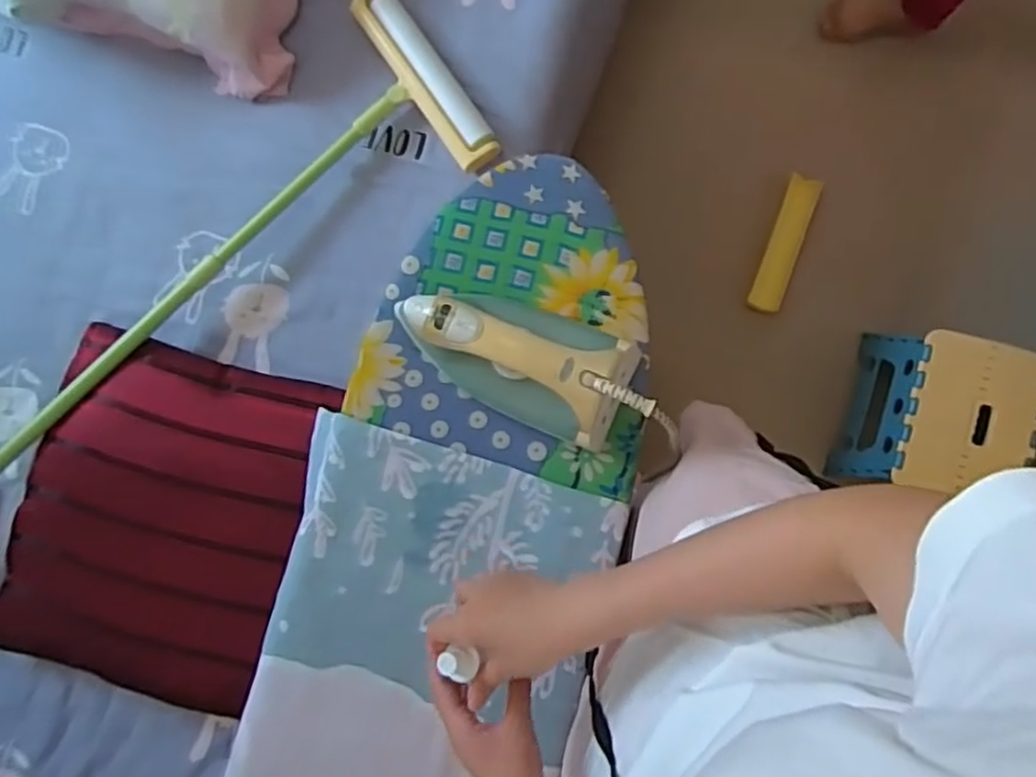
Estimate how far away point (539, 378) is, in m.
0.594
